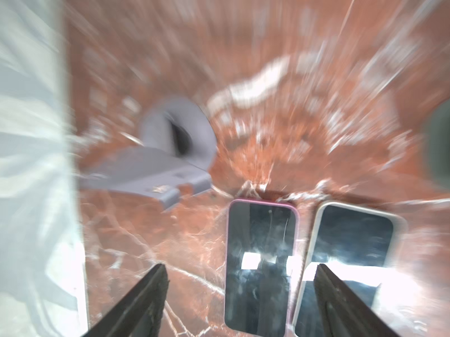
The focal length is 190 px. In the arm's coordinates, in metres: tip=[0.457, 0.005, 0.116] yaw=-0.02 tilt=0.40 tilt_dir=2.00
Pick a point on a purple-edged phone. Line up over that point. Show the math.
Purple-edged phone: at (261, 223)
Going straight down, the gripper lands at: (257, 209)
Error right in the image ≈ 0.004 m
Error up in the image ≈ -0.014 m
Image right, in the arm's axes = (cos(yaw), sin(yaw)) = (cos(-0.02), sin(-0.02)) = (1.000, -0.020)
Image up, in the arm's axes = (-sin(yaw), cos(yaw)) = (0.020, 1.000)
Move = error right × image right + error up × image up = 0.004 × (1.000, -0.020) + (-0.014) × (0.020, 1.000) = (0.004, -0.014) m
Target = tip + move = (0.457, 0.005) + (0.004, -0.014) = (0.461, -0.009) m
Length of the move = √(0.004² + (-0.014)²) = 0.015 m
Lined up before the move (within 0.02 m)? 0.015 < 0.02, so yes
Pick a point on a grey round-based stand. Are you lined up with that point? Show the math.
Grey round-based stand: at (168, 137)
Going straight down, the gripper lands at: (257, 209)
Error right in the image ≈ -0.101 m
Error up in the image ≈ 0.070 m
Image right, in the arm's axes = (cos(yaw), sin(yaw)) = (cos(-0.02), sin(-0.02)) = (1.000, -0.020)
Image up, in the arm's axes = (-sin(yaw), cos(yaw)) = (0.020, 1.000)
Move = error right × image right + error up × image up = -0.101 × (1.000, -0.020) + 0.070 × (0.020, 1.000) = (-0.100, 0.072) m
Target = tip + move = (0.457, 0.005) + (-0.100, 0.072) = (0.357, 0.077) m
Length of the move = √((-0.100)² + 0.072²) = 0.123 m
Lined up (within 0.02 m)? 0.123 ≥ 0.02, so no
